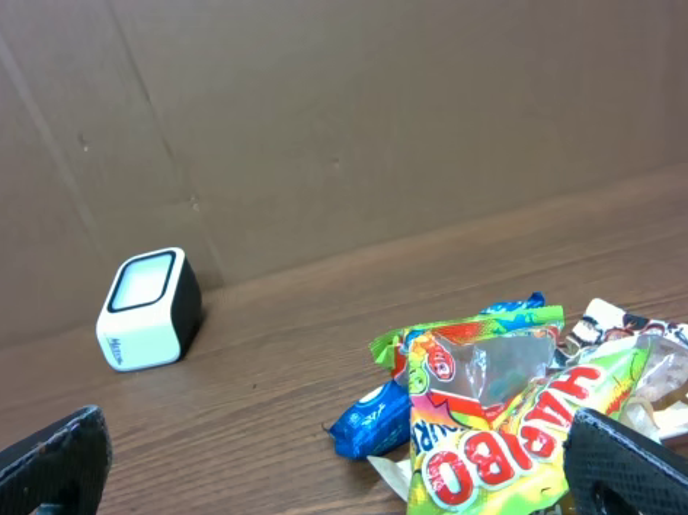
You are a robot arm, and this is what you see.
Operator: Confirm or deny: the white barcode scanner is wider than 3 in.
Robot: yes
Operator: the depth at the white barcode scanner?
Robot: ~19.5 in
